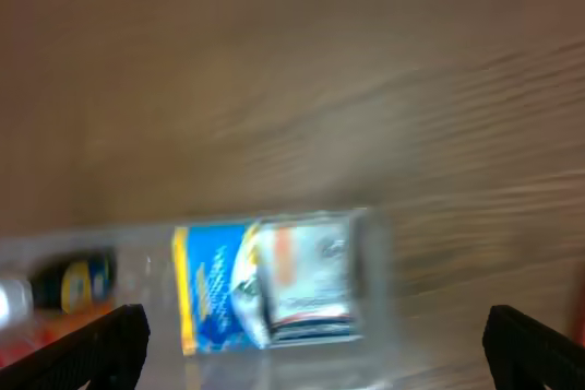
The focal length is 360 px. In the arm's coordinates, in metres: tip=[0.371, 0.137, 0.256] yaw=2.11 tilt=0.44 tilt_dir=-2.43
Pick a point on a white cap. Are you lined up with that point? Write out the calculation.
White cap: pixel (0, 295)
Where the gripper would land: (332, 236)
Offset right in the picture ≈ -0.250 m
Offset up in the picture ≈ -0.042 m
Picture right, in the arm's axes = (cos(yaw), sin(yaw)) = (cos(2.11), sin(2.11)) = (-0.513, 0.858)
Picture up, in the arm's axes = (-sin(yaw), cos(yaw)) = (-0.858, -0.513)
Move = offset right × picture right + offset up × picture up = -0.250 × (-0.513, 0.858) + (-0.042) × (-0.858, -0.513) = (0.164, -0.193) m
Target = tip + move = (0.371, 0.137) + (0.164, -0.193) = (0.535, -0.056) m
Length of the move = √(0.164² + (-0.193)²) = 0.253 m
Lined up (within 0.02 m)? 0.253 ≥ 0.02, so no
